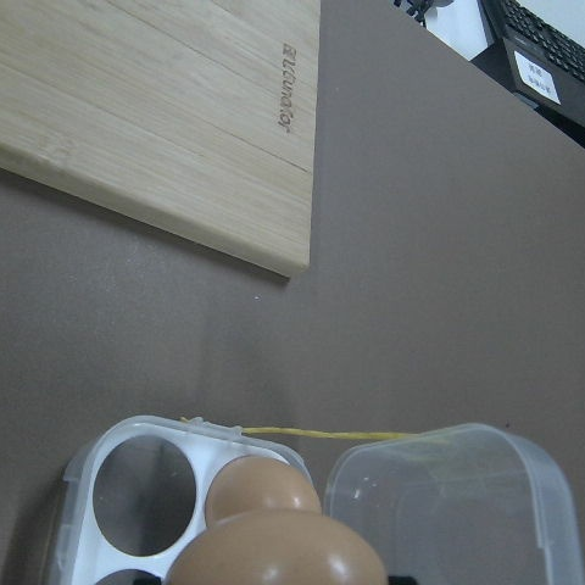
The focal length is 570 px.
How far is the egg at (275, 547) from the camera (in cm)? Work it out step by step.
True span ≈ 4.9 cm
Opposite edges: (187, 547), (369, 547)
Span in the image = 369 - 187 = 182 px
Depth = focal length × true span / span in the image = 570 × 4.9 / 182 = 15.3 cm
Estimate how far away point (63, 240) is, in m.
0.257
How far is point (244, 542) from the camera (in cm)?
14.2
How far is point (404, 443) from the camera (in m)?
0.215
